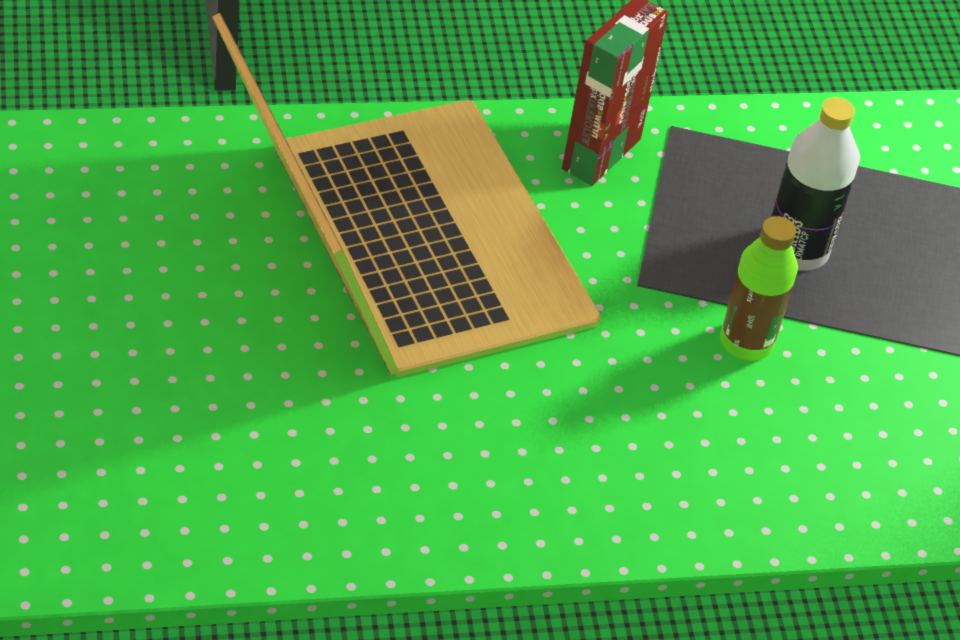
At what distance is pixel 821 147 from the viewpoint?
222.4 centimetres

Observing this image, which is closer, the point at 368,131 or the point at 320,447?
the point at 320,447

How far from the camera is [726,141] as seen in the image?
2437 mm

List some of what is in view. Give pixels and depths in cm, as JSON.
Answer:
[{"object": "box", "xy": [614, 89], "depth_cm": 228.5}]

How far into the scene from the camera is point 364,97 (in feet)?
11.937

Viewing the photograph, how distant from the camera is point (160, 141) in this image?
7.719ft

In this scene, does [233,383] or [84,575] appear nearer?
[84,575]

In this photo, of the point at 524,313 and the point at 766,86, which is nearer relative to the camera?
the point at 524,313

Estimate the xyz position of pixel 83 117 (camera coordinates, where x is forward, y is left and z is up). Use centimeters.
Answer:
(236.4, 39.0, 19.9)

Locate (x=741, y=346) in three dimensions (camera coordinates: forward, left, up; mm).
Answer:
(2232, -243, -25)

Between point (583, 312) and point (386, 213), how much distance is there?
217mm

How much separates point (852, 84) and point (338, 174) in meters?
1.635

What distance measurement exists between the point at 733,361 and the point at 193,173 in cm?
55.1

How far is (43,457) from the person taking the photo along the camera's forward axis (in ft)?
6.822

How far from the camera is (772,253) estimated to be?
84.81 inches

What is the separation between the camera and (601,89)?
2287mm

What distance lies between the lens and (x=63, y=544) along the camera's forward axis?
6.629ft

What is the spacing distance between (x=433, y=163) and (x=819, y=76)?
1.557 m
